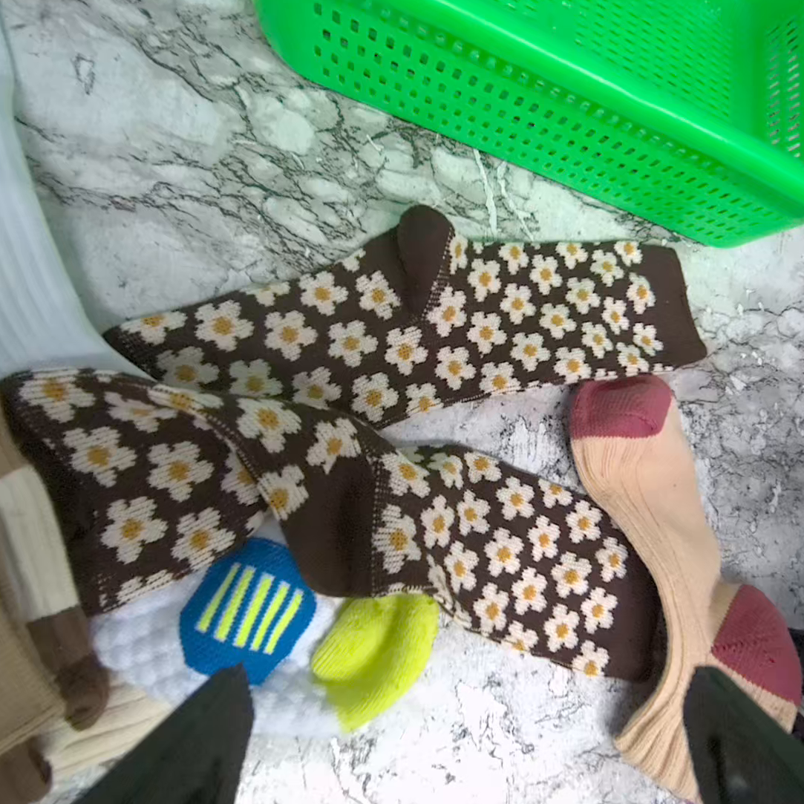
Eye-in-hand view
**how much to nudge the hand left or right for the white patch sock near (240, 611)
Report lengths in cm. Number only. Positive means left.**
7.8

**How far away along the pointing direction is the white patch sock near (240, 611) from the gripper fingertips (cm)? Number only.**
6.6

